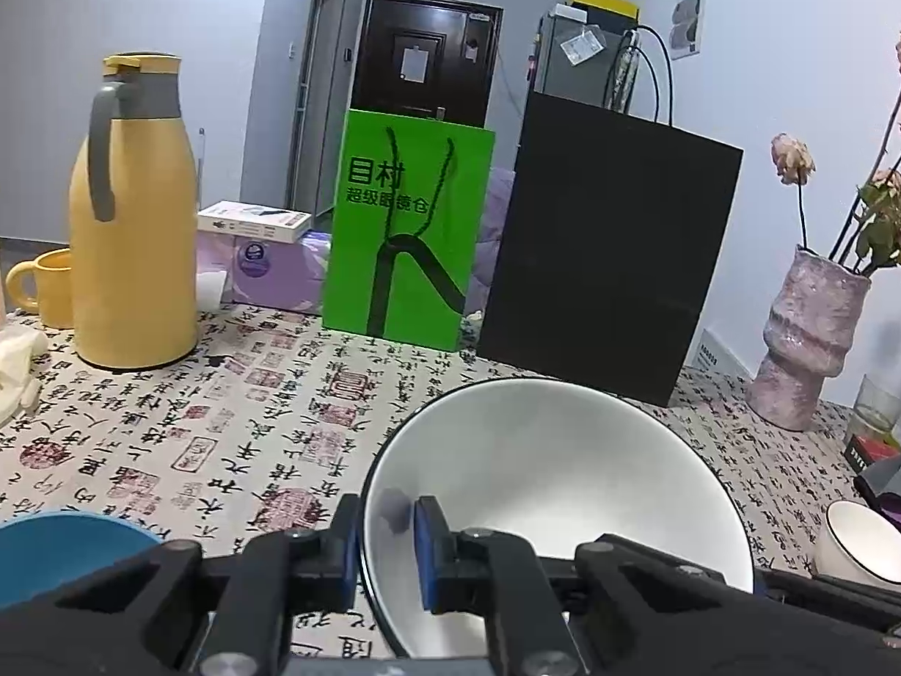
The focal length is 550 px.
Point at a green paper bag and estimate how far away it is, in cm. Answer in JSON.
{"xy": [413, 177], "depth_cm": 61.7}
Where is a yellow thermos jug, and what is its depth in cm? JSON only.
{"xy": [131, 188], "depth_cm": 45.3}
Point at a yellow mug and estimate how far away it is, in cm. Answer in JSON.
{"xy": [50, 267], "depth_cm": 57.0}
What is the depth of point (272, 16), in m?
2.531
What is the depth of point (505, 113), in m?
4.375
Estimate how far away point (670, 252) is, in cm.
57.3
